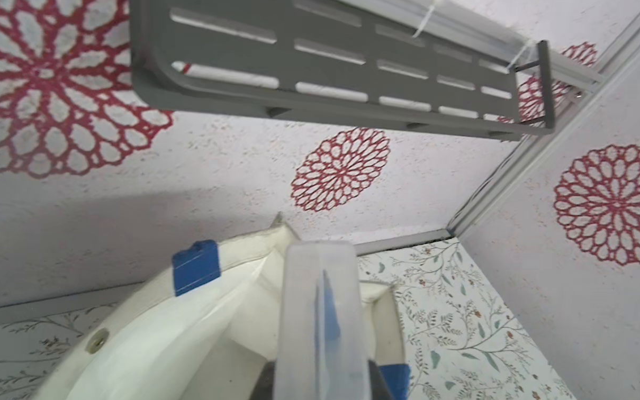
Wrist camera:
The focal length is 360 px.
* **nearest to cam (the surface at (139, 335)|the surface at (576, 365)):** The surface at (139, 335).
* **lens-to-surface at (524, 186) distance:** 79.0cm.
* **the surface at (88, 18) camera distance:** 25.7cm.
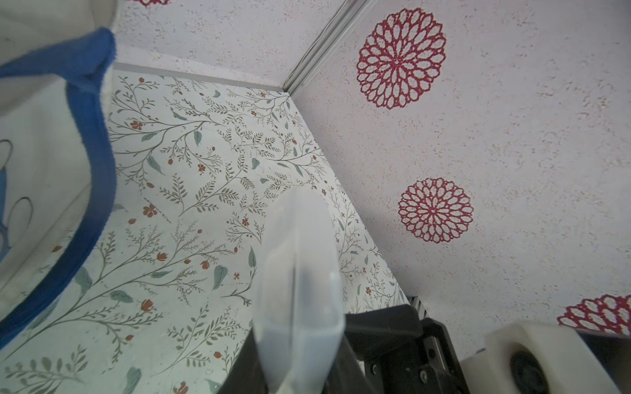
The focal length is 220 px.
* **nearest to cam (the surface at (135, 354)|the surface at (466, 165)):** The surface at (135, 354).
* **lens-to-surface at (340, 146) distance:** 70.1cm.
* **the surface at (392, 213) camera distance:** 65.6cm.
